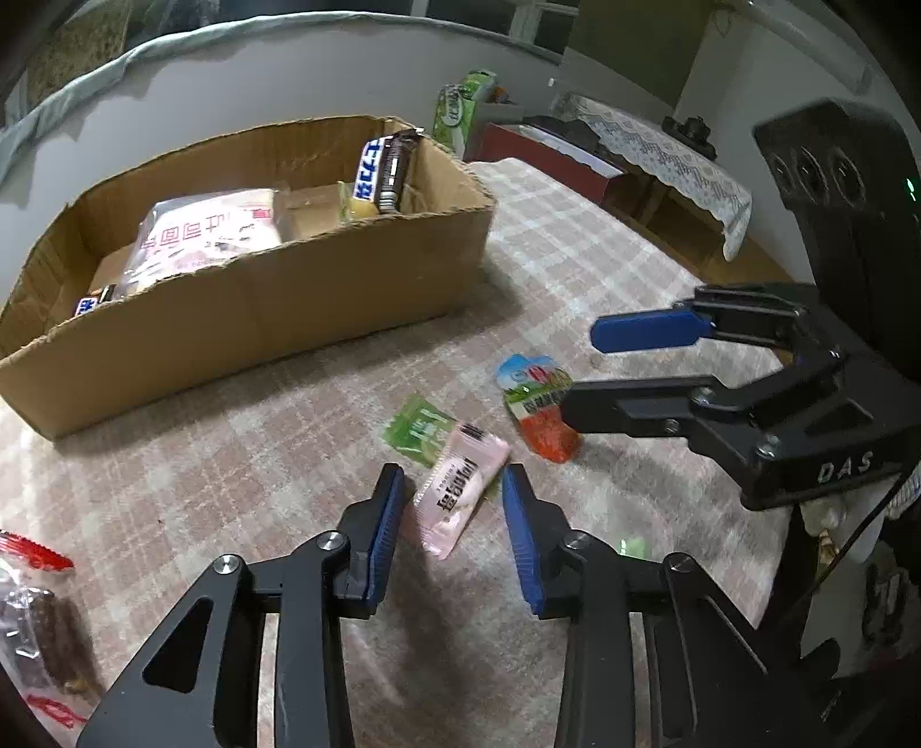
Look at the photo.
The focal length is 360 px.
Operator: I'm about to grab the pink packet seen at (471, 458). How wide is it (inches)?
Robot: 0.8 in
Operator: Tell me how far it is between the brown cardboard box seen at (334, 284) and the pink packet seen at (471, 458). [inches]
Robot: 3.3 in
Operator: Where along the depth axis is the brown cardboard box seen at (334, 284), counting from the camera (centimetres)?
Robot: 12.4 cm
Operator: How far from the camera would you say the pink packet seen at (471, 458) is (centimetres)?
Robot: 13.0 cm
